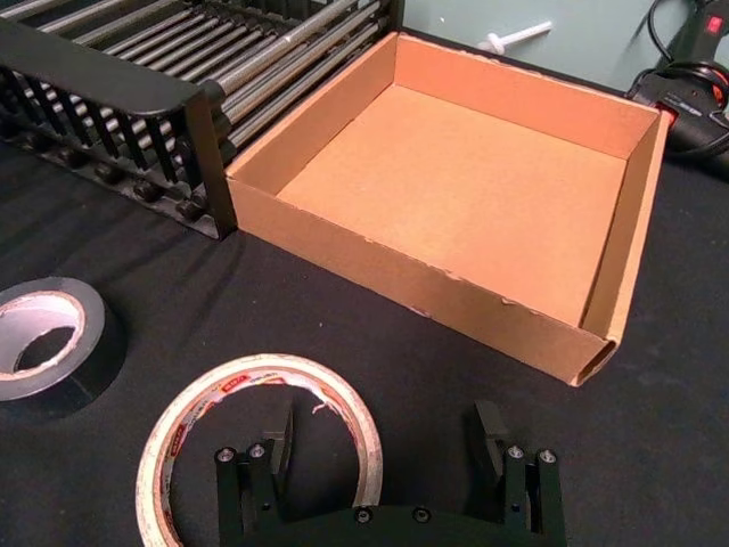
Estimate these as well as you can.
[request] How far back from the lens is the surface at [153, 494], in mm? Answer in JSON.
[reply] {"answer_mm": 160}
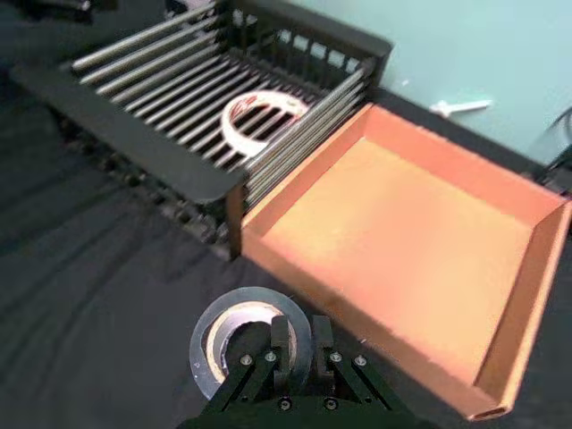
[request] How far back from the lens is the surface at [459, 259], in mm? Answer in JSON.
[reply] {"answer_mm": 298}
